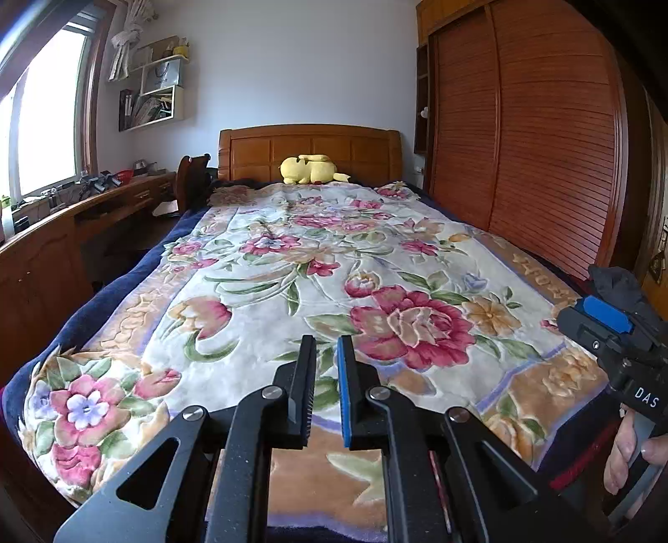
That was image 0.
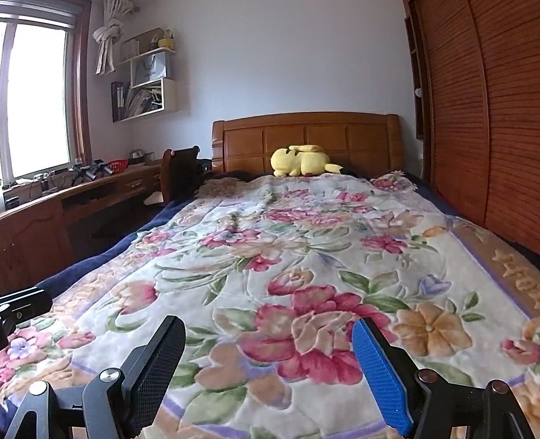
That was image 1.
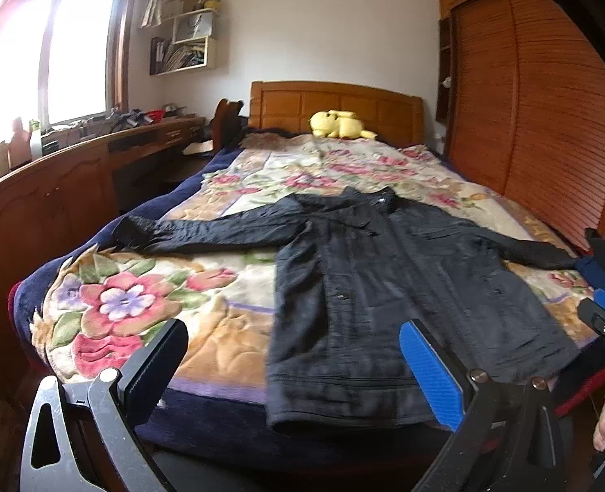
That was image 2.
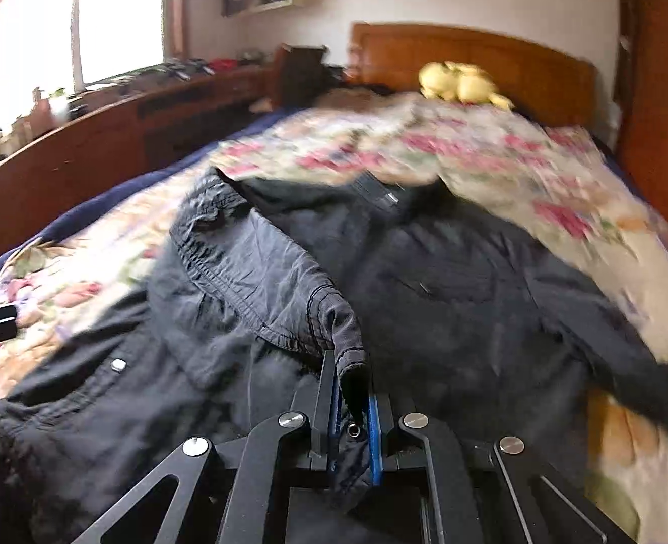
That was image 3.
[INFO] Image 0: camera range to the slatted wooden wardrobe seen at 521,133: 0.75m
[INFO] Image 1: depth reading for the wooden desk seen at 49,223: 1.13m
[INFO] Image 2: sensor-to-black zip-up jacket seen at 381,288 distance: 0.37m
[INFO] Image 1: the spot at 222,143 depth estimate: 2.14m
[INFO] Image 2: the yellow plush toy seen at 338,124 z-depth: 1.61m
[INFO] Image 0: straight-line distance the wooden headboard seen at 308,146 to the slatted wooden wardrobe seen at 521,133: 1.44m
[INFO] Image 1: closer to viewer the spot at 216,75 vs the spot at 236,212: the spot at 236,212
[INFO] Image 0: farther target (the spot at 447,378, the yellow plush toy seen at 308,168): the yellow plush toy seen at 308,168
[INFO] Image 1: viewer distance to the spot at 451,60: 0.87m
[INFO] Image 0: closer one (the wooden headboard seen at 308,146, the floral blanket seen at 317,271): the floral blanket
